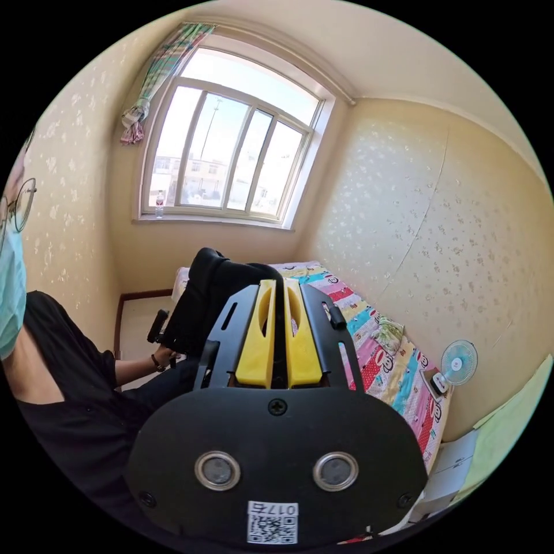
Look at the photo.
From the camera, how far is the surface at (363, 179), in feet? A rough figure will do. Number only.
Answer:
5
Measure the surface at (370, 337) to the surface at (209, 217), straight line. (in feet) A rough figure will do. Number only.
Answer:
7
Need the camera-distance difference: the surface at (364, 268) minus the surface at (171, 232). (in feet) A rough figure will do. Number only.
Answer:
1
